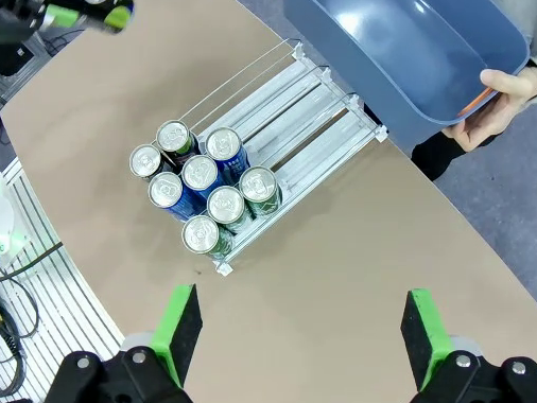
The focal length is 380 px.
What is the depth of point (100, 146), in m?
0.685
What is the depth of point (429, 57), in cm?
47.8
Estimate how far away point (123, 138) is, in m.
0.689
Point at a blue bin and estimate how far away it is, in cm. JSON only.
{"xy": [405, 27], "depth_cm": 48.8}
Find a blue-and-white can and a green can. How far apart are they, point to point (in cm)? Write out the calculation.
Blue-and-white can: at (226, 149), depth ≈ 52.9 cm
Green can: at (259, 188), depth ≈ 51.4 cm
Gap across the image ≈ 7.3 cm
Depth gap = 52.9 - 51.4 = 1.5 cm
Straight-line distance = √(gap across the image² + depth gap²) = √(7.3² + 1.5²) = 7.5 cm
